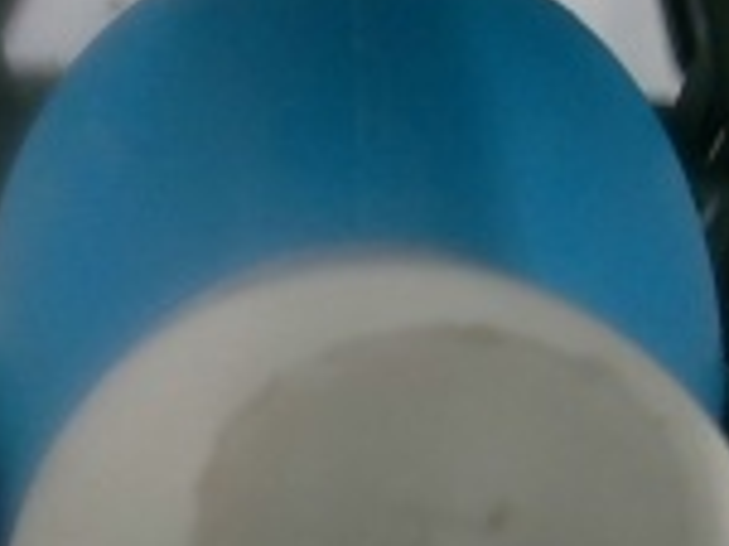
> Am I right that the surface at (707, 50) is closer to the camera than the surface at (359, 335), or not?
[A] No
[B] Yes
A
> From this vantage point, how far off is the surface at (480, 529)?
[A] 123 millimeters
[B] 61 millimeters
B
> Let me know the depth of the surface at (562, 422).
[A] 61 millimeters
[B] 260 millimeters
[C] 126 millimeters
A
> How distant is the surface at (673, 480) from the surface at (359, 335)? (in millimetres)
19 millimeters
